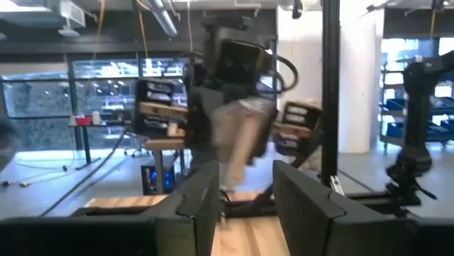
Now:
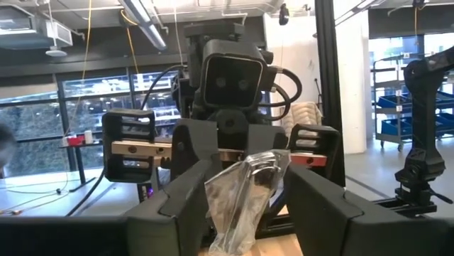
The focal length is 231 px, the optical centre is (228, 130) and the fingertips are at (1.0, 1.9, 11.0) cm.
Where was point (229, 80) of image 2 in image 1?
[235, 61]
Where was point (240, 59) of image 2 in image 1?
[245, 44]
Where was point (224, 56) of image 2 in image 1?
[232, 41]
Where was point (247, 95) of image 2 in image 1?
[249, 74]
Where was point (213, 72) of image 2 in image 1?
[223, 54]
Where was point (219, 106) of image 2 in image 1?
[226, 81]
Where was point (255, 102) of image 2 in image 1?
[254, 79]
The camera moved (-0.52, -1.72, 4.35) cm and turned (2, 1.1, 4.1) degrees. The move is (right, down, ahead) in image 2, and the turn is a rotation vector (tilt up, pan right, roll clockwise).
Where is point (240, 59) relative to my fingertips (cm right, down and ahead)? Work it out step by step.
In image 1: (245, 44)
Lens distortion: small
With the camera's turn undone = (245, 44) rotated by (-2, -1.1, -4.1) degrees = (235, 52)
Parallax in y = 52 − 59 = -7 px, too small to triangulate
Depth by eye ≈ 17.5 cm
Right of the camera = (x − centre x) × depth / focal length = (240 − 228) × 17.5 / 231 = 0.9 cm
Down from the camera = (y − centre y) × depth / focal length = (59 − 130) × 17.5 / 231 = -5.4 cm
From the fingertips = (right, down, depth) − fingertips = (0.9, -5.4, 17.5) − (1.0, 1.9, 11.0) = (-0.1, -7.3, 6.5) cm
If I closed now, would that point be between the fingertips? no
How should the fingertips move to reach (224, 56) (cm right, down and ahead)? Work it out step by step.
In image 1: (232, 41)
Lens distortion: small
With the camera's turn undone = (232, 41) rotated by (-2, -1.1, -4.1) degrees = (222, 50)
Parallax in y = 50 − 56 = -6 px, too small to triangulate
Depth by eye ≈ 17.2 cm
Right of the camera = (x − centre x) × depth / focal length = (224 − 228) × 17.2 / 231 = -0.3 cm
Down from the camera = (y − centre y) × depth / focal length = (56 − 130) × 17.2 / 231 = -5.5 cm
From the fingertips = (right, down, depth) − fingertips = (-0.3, -5.5, 17.2) − (1.0, 1.9, 11.0) = (-1.3, -7.4, 6.2) cm
If I closed now, would that point be between the fingertips? no
